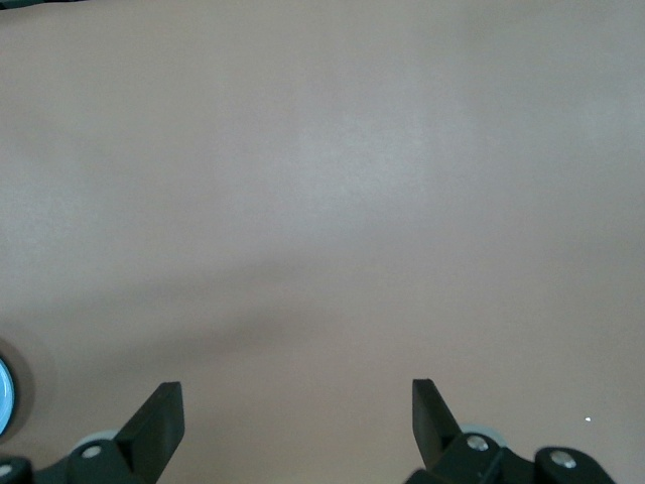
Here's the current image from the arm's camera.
pixel x=606, y=362 camera range - 0.67m
depth of pixel x=624, y=25 - 0.62m
pixel x=125, y=261 z distance from camera - 0.60m
